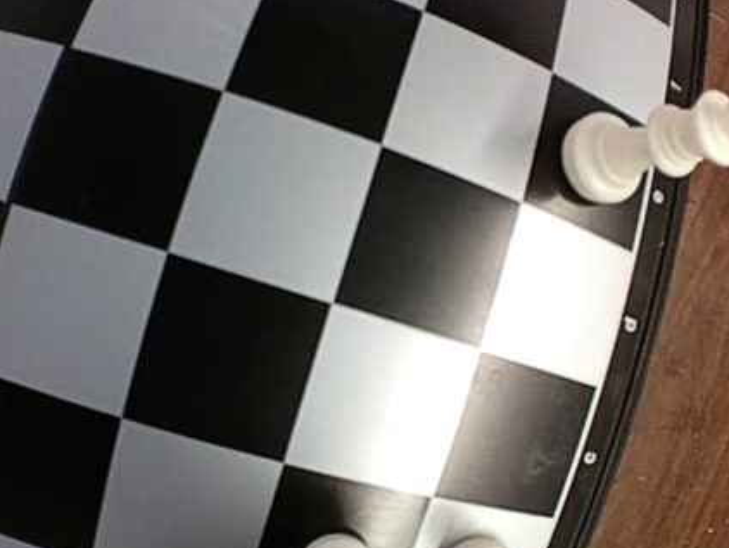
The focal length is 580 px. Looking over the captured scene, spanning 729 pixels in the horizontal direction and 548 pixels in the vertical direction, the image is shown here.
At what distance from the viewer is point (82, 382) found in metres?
0.096

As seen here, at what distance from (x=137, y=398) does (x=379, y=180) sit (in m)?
0.061

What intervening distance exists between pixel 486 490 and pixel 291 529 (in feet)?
0.136

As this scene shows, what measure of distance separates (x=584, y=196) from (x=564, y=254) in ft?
0.044

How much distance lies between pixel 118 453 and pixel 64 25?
0.083 meters

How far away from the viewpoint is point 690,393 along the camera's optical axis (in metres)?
0.150

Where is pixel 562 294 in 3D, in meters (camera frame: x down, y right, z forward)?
(0.004, 0.042, 0.119)

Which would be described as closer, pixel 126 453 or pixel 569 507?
pixel 126 453

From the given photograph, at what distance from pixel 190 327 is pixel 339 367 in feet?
0.093

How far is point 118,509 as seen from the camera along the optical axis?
9.7cm

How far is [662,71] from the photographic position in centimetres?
12.9

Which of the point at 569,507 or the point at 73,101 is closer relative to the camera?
the point at 73,101

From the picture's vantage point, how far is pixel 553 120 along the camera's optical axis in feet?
0.392

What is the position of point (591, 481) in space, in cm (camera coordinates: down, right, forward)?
(4.7, 5.3, 12.2)

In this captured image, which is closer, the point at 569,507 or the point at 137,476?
the point at 137,476

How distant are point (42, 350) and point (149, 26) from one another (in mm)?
64

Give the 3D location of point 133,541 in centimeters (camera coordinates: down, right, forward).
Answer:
(5.1, -4.4, 9.7)

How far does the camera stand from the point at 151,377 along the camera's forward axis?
9.9cm

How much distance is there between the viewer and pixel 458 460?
0.113 m

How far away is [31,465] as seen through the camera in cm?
9.3

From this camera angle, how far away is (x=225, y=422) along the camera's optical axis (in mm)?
102
